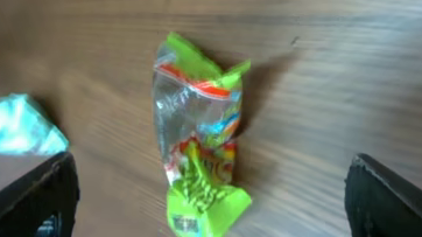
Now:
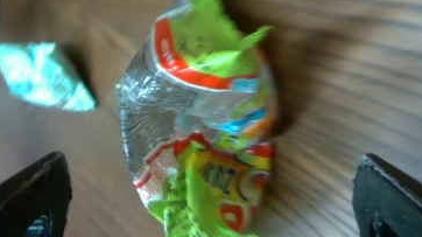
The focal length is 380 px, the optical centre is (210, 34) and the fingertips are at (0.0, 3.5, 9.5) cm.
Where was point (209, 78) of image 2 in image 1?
[220, 91]
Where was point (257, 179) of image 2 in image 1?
[227, 167]
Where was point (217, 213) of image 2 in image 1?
[216, 180]
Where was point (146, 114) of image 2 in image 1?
[172, 121]
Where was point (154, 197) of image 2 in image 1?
[177, 177]
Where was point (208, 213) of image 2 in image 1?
[212, 179]
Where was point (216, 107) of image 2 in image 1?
[217, 112]
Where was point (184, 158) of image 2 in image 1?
[188, 152]
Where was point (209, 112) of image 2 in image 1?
[212, 115]
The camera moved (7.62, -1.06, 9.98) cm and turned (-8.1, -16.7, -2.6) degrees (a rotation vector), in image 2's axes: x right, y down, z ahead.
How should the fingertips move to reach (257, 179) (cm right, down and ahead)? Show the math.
Match in image 1: (227, 167)
Lens distortion: small
Without the rotation = (227, 167) rotated by (8.1, 16.7, 2.6) degrees = (335, 118)
Shift in x = 335 − 257 = 78 px
Pixels from centre = 335 − 210 = 125 px
Depth = (focal length × move right − pixels from centre × move ahead) ÷ shift = (380 × 7.62 − 125 × 9.98) ÷ 78 = (2895.6 − 1247.5) ÷ 78 = 1648.1 ÷ 78 = 21.1 cm
Right of the camera = (x − centre x) × depth ÷ focal length = (257 − 210) × 21.1 ÷ 380 = 2.6 cm
Down from the camera = (y − centre y) × depth ÷ focal length = (179 − 34) × 21.1 ÷ 380 = 8.1 cm
Offset = (right, down, depth) − fingertips = (2.6, 8.1, 21.1) − (0.0, 3.5, 9.5) = (2.6, 4.6, 11.6) cm
Between the fingers? no
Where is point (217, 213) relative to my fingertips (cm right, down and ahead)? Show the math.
Match in image 1: (216, 180)
Lens distortion: small
Without the rotation = (216, 180) rotated by (8.1, 16.7, 2.6) degrees = (322, 129)
Shift in x = 322 − 217 = 105 px
Pixels from centre = 322 − 210 = 112 px
Depth = (focal length × move right − pixels from centre × move ahead) ÷ shift = (380 × 7.62 − 112 × 9.98) ÷ 105 = (2895.6 − 1117.76) ÷ 105 = 1777.84 ÷ 105 = 16.9 cm
Right of the camera = (x − centre x) × depth ÷ focal length = (217 − 210) × 16.9 ÷ 380 = 0.3 cm
Down from the camera = (y − centre y) × depth ÷ focal length = (213 − 34) × 16.9 ÷ 380 = 8.0 cm
Offset = (right, down, depth) − fingertips = (0.3, 8.0, 16.9) − (0.0, 3.5, 9.5) = (0.3, 4.5, 7.4) cm
Between the fingers? no
